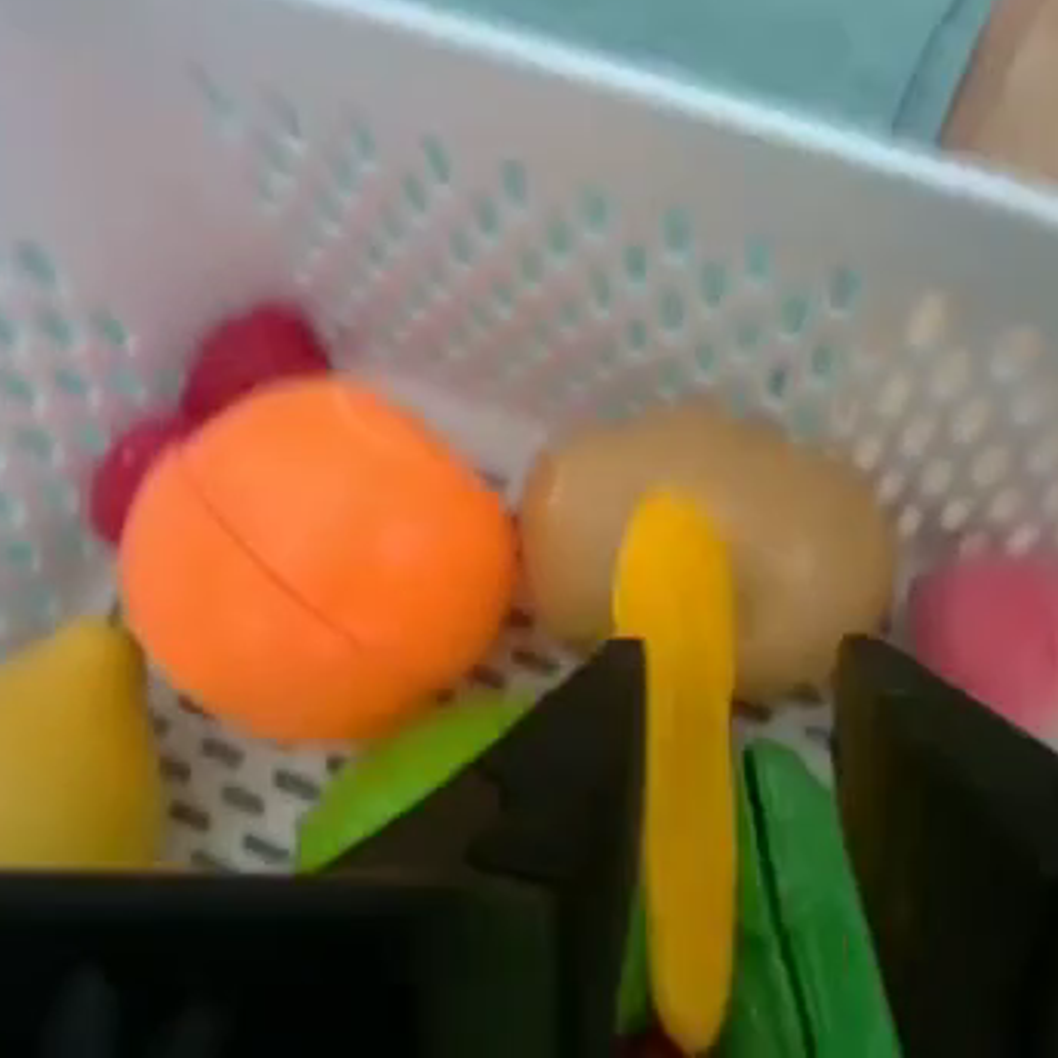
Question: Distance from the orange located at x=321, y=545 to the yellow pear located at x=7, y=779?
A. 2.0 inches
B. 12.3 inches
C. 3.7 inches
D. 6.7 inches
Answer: A

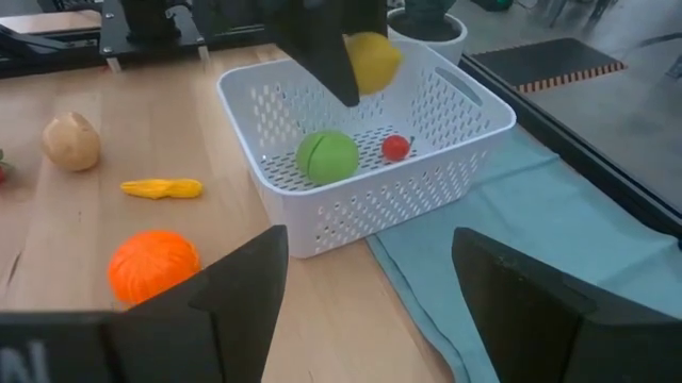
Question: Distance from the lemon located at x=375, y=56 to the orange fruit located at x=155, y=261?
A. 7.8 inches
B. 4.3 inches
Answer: A

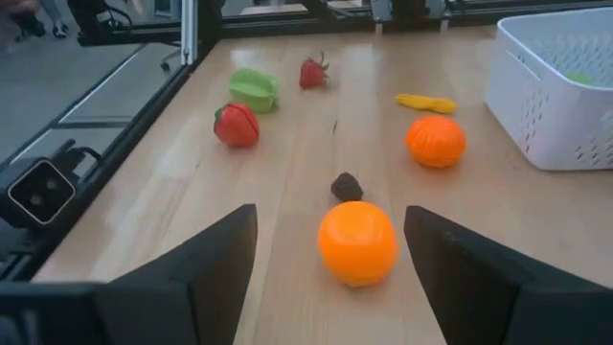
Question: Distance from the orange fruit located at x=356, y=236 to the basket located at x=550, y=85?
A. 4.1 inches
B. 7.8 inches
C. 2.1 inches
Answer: B

